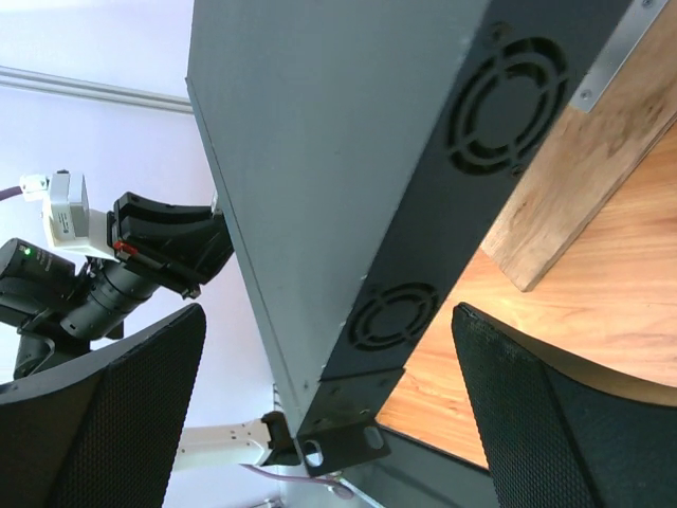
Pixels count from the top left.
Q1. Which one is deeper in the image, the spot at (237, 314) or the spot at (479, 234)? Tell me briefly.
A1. The spot at (237, 314) is deeper.

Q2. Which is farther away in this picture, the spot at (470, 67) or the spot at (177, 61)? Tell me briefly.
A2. The spot at (177, 61), by depth.

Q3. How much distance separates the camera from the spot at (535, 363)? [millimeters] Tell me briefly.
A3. The camera is 86 mm from the spot at (535, 363).

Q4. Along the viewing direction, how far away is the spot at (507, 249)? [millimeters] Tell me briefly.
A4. Roughly 440 mm.

